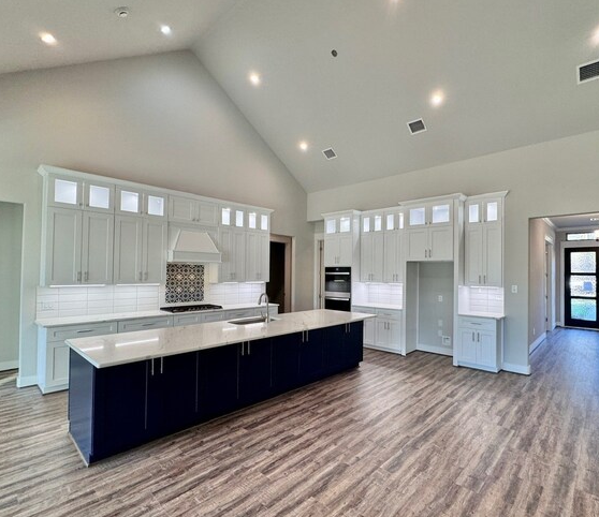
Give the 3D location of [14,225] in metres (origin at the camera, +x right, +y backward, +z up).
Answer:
(-4.28, -4.78, 0.49)

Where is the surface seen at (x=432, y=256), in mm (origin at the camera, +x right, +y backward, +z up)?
(2382, -6047, 19)

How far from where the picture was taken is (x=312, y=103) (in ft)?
20.5

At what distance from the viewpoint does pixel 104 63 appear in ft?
16.3

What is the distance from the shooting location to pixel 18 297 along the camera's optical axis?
4.79m

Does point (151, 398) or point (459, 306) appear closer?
point (151, 398)

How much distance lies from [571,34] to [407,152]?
2735 mm

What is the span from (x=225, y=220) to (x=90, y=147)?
7.98ft

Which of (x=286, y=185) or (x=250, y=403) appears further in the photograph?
(x=286, y=185)

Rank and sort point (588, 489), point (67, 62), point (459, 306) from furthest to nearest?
1. point (459, 306)
2. point (67, 62)
3. point (588, 489)

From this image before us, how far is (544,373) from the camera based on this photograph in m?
5.37

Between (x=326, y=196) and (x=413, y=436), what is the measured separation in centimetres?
607

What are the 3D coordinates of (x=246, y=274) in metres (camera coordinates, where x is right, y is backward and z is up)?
(-1.08, -6.59, -0.32)

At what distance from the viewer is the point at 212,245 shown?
229 inches

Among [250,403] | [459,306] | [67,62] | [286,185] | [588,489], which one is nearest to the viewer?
[588,489]

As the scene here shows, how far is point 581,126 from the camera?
4889mm

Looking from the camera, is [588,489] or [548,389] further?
[548,389]

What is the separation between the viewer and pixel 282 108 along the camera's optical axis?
21.6 feet

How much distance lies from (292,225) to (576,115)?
214 inches

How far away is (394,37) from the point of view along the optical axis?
470cm

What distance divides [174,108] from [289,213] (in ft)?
11.1

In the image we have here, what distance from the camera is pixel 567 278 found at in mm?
9804

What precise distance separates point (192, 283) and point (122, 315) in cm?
151
